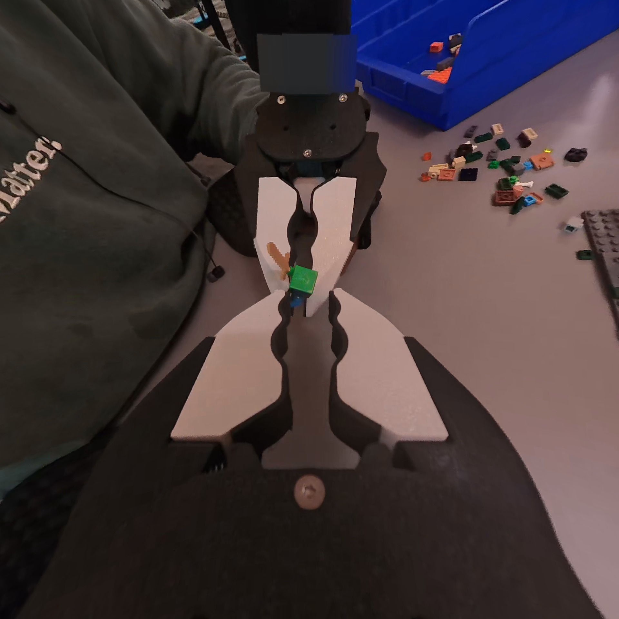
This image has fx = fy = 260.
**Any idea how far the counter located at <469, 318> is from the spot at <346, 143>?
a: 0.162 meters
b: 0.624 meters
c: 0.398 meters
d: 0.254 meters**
a

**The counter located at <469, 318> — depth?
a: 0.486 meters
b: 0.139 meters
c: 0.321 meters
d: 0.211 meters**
d

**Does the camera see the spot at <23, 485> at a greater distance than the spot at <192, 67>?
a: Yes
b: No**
b

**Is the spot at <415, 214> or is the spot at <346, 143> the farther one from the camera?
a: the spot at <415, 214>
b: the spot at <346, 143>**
a

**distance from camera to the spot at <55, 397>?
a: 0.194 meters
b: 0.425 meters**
a

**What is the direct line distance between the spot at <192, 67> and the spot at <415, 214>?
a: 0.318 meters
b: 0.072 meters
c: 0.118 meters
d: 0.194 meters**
a

